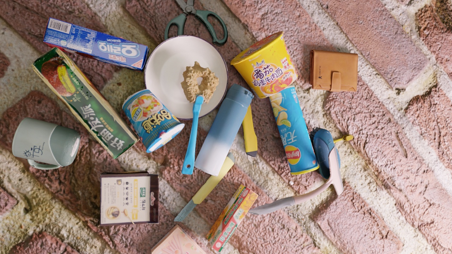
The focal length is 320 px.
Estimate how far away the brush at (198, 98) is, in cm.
72.4
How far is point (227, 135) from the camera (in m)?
0.730
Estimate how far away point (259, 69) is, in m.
0.706
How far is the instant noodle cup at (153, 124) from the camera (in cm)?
68.5
